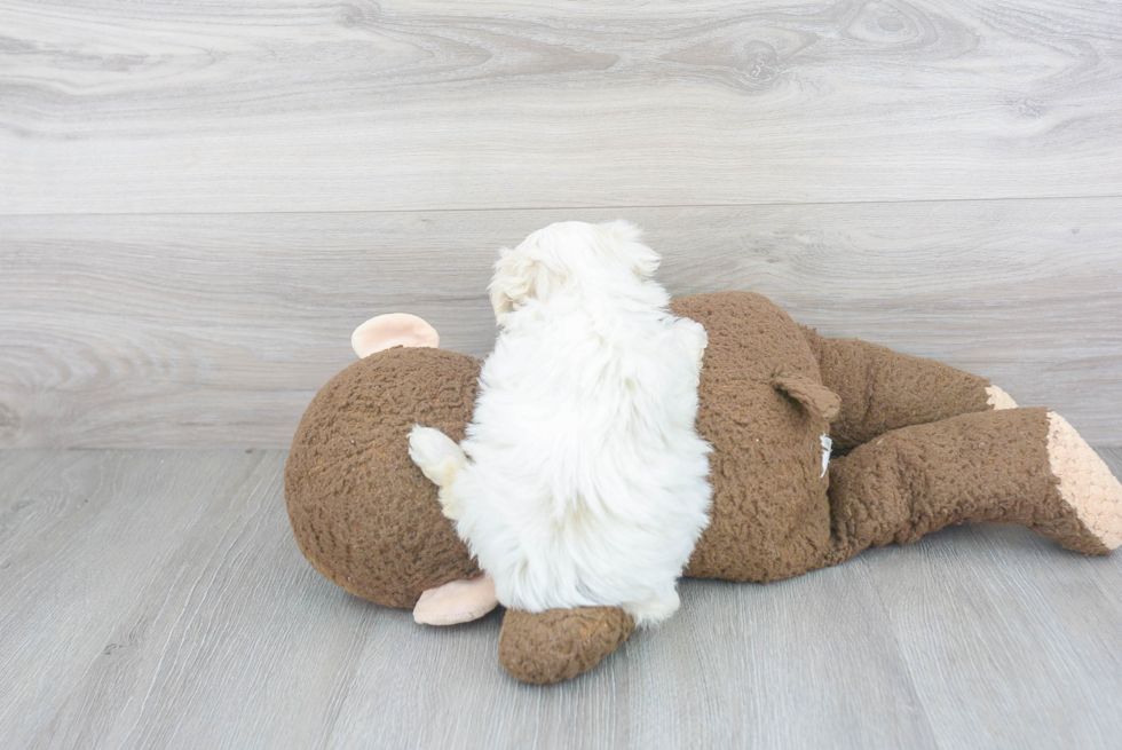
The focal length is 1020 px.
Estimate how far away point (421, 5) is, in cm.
79.8
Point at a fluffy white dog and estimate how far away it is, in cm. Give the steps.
Location: (581, 431)
Opposite edges: (574, 606), (587, 225)
Size in the image = √((587 − 574)² + (606 − 225)²) = 381 px
Real size ≈ 24.0 cm
Depth = focal length × real size ÷ size in the image = 1020 × 24.0 ÷ 381 = 64.3 cm
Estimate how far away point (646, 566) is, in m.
0.634
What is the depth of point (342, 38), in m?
0.810
